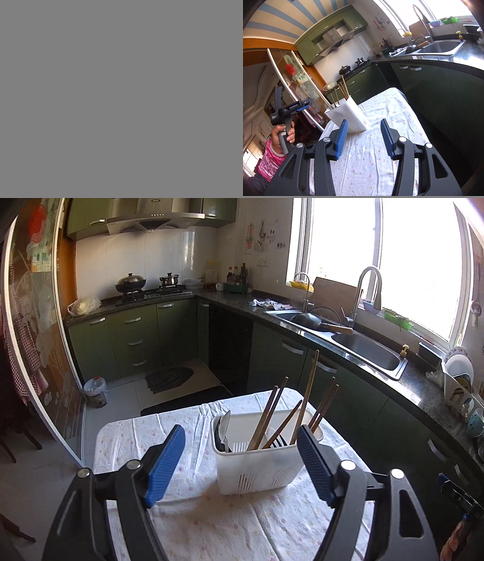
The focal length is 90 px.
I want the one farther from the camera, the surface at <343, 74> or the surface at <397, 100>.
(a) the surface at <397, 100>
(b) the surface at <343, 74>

(b)

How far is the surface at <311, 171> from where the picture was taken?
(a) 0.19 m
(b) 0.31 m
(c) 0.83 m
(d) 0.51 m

(b)

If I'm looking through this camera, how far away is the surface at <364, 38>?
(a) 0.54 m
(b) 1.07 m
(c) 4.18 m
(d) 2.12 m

(d)

